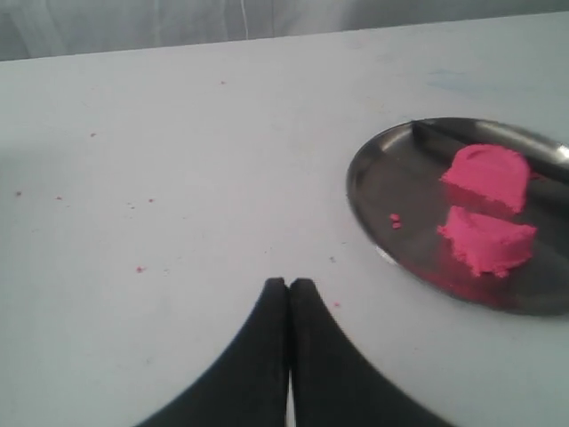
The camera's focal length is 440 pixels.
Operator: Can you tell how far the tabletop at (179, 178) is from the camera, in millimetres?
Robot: Around 460 millimetres
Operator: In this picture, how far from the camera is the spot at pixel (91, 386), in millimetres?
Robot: Around 297 millimetres
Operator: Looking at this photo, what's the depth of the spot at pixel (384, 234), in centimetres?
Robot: Around 39.0 centimetres
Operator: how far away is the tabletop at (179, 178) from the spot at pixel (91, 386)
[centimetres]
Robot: Around 22.0 centimetres
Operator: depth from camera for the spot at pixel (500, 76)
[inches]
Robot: Around 24.4 inches
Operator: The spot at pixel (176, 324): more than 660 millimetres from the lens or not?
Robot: Nope
